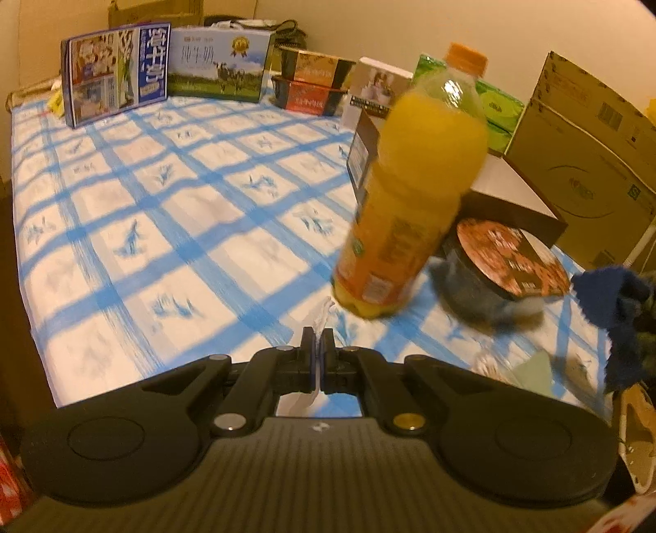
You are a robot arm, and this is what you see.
Prompt: distance from camera to the spot at pixel (x=298, y=319) in centimetres?
Response: 30.0 cm

Prompt: Tell me the distance from the viewpoint to the spot at pixel (x=271, y=99). [centimetres]
Response: 78.1 cm

Prompt: Range to the spot at pixel (x=536, y=282) in centimetres?
Response: 29.6 cm

Prompt: depth check: the spot at pixel (x=301, y=208) beyond the spot at pixel (x=222, y=104)? Yes or no?
Response: no

Prompt: Distance of the spot at pixel (x=95, y=170) from the lens in centimetres?
Response: 39.1 cm

